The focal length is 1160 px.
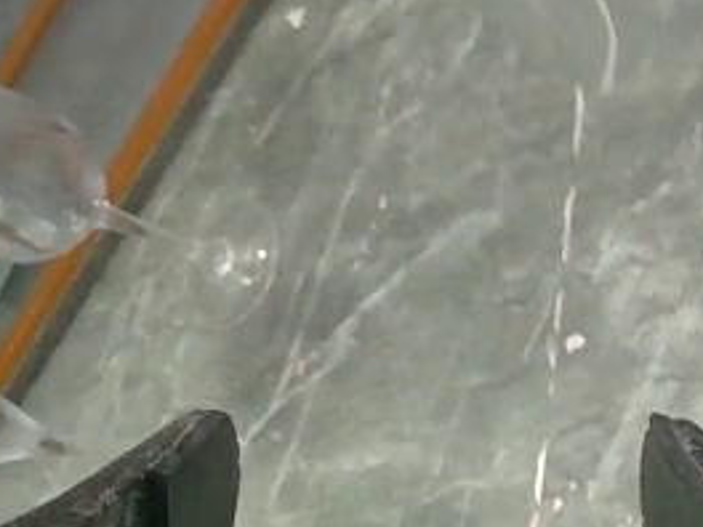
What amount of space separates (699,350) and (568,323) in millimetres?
57

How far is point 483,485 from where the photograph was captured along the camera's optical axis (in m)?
0.435

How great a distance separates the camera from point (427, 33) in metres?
0.533

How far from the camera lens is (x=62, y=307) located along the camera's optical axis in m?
0.663

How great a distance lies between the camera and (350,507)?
478 millimetres

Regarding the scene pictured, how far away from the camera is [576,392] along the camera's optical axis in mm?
419

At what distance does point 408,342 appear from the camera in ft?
1.586

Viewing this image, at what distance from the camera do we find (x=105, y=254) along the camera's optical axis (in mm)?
655

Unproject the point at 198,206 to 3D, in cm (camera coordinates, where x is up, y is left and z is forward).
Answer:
(2.9, 7.7, 61.1)

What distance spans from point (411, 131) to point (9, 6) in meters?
0.409

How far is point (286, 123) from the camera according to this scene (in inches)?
22.94

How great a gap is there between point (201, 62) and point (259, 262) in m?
0.122

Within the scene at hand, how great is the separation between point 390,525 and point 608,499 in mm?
101

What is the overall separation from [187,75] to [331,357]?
192mm

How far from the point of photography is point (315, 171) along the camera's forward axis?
1.829ft

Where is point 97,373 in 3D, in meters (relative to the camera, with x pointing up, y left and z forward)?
(-0.059, 0.132, 0.628)

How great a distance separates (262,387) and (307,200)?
9.0 centimetres

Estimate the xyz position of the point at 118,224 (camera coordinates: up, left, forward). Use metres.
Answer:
(0.017, 0.103, 0.535)
